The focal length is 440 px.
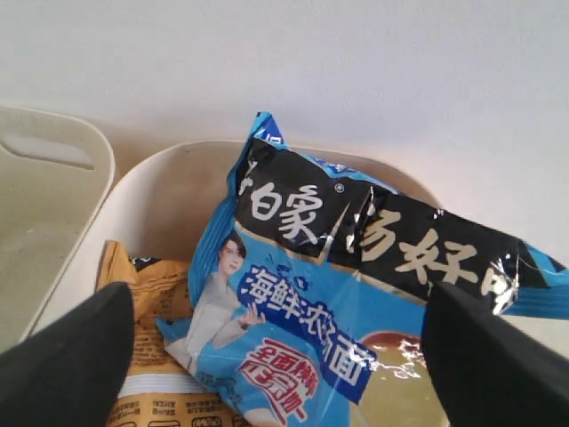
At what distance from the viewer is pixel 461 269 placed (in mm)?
154

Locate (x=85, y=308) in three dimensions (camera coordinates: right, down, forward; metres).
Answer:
(-0.044, 0.025, 0.099)

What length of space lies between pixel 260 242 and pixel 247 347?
0.050 metres

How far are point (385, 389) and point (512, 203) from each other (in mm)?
142

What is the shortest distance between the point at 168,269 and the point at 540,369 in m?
0.195

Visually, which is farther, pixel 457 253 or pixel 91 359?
pixel 457 253

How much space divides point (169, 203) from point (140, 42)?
0.302 ft

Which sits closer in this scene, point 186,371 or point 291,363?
point 291,363

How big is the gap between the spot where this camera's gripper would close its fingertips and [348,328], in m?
0.059

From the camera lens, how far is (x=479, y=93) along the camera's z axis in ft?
0.633

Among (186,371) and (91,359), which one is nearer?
(91,359)

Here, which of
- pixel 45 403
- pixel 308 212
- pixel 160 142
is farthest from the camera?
pixel 160 142

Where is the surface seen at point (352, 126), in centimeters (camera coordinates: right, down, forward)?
(3.6, -3.6, 22.8)

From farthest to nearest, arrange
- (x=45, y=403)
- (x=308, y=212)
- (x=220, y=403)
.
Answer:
1. (x=220, y=403)
2. (x=308, y=212)
3. (x=45, y=403)

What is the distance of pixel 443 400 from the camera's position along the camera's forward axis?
0.107 meters

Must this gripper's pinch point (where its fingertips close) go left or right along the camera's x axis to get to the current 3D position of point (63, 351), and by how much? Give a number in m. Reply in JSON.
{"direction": "left", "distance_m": 0.041}

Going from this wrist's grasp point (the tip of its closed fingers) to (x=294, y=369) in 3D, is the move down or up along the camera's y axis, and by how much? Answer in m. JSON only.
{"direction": "down", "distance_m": 0.045}

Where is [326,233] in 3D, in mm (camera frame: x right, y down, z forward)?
(18, 16, 181)

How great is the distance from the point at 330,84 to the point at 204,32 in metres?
0.064

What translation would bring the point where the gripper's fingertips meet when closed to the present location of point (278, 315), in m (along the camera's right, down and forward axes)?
(-0.002, 0.023, 0.081)

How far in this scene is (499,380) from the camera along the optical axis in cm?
8.2

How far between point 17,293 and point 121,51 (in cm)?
23.8

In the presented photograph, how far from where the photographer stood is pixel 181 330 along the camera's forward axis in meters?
0.231

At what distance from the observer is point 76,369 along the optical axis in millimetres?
89

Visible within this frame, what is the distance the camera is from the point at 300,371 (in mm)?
194

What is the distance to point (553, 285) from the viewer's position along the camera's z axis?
154 millimetres

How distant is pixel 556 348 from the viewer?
0.301 metres
